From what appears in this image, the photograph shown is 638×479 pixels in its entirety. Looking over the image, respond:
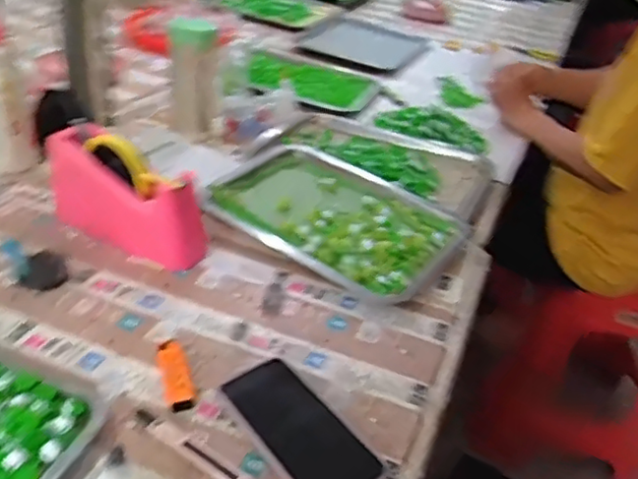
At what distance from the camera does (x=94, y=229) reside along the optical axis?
2.553 ft

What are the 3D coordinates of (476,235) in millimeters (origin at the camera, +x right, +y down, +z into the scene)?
(214, -5, 874)

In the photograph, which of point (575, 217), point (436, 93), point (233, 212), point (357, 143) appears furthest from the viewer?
point (436, 93)

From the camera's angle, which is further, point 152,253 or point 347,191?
point 347,191

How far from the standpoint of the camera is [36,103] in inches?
37.22

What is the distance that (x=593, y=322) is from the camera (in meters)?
1.350

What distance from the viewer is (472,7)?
2.116 m

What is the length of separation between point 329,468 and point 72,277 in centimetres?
35.7

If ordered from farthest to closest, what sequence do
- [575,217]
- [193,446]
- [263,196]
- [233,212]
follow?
[575,217] > [263,196] > [233,212] > [193,446]

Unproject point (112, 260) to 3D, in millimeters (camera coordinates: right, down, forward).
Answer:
(-242, 24, 768)

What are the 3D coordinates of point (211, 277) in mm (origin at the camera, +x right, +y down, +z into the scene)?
(-125, 44, 755)

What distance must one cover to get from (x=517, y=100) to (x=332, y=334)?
724 mm

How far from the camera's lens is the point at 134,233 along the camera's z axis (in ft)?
2.438

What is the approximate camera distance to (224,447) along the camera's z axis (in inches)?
21.81

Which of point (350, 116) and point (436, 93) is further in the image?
point (436, 93)

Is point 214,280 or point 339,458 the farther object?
point 214,280

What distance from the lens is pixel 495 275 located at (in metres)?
1.323

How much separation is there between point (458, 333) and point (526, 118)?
2.034ft

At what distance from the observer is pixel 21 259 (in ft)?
2.300

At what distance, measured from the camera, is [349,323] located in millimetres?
704

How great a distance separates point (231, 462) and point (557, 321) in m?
1.025

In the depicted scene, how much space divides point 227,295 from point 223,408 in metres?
0.159

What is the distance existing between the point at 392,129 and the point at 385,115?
0.065 meters
